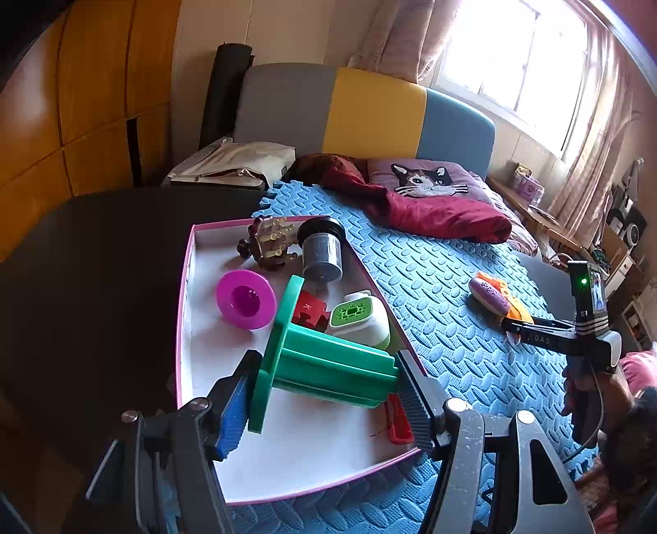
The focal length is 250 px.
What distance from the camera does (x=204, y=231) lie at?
0.956 feet

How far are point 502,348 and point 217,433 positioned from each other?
0.333 metres

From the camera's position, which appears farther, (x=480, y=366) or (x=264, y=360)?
(x=480, y=366)

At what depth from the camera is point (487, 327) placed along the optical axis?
0.287 metres

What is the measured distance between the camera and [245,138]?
2.866 feet

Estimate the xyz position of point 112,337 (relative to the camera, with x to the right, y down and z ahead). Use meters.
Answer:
(-0.235, 0.056, 0.198)

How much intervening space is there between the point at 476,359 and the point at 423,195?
1.965 feet

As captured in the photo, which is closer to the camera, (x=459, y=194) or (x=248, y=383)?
(x=248, y=383)

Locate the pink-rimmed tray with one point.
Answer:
[287, 435]

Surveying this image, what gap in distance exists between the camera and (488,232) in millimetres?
428

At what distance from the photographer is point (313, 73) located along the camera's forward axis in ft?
2.407

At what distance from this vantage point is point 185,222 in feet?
1.204

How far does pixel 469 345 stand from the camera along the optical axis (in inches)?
10.20

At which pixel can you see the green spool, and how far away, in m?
(320,362), 0.101 m

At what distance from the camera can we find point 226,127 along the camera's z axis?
88.4 cm

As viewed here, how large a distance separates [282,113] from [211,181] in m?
0.534

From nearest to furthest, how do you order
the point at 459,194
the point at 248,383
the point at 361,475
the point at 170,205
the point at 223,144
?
1. the point at 248,383
2. the point at 361,475
3. the point at 170,205
4. the point at 459,194
5. the point at 223,144

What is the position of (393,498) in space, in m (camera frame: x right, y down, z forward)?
(0.052, 0.162, 0.138)

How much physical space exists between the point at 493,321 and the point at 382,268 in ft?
0.593
